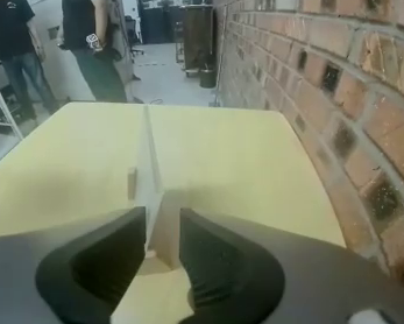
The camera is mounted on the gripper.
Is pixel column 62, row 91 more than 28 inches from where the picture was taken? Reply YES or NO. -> YES
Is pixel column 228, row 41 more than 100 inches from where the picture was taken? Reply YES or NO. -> NO
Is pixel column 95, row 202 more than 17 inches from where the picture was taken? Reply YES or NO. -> NO
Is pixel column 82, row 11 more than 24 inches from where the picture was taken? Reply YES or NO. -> YES
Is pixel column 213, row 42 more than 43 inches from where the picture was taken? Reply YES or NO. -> YES
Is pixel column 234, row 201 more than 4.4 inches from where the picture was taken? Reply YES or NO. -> YES
